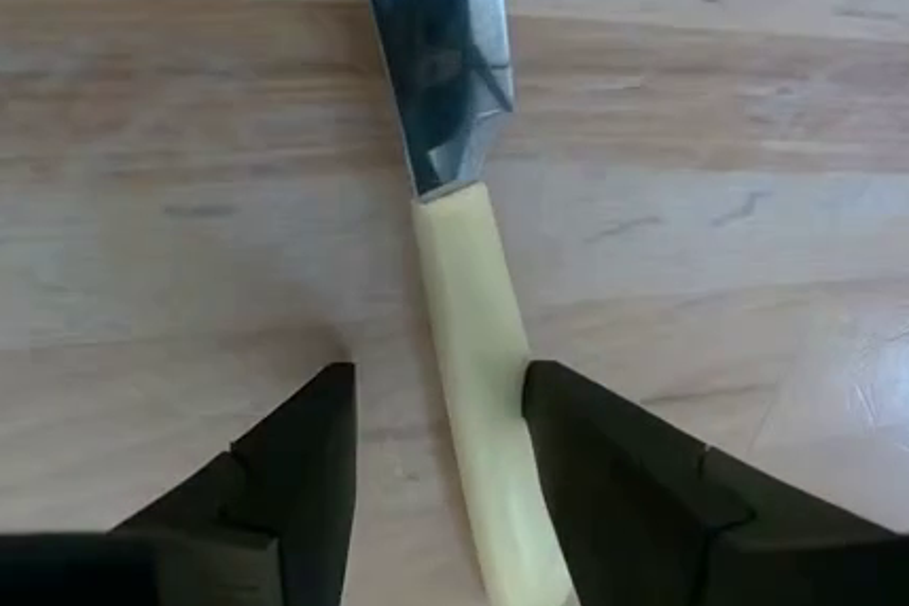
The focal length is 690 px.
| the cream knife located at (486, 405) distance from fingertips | 1.8 cm |
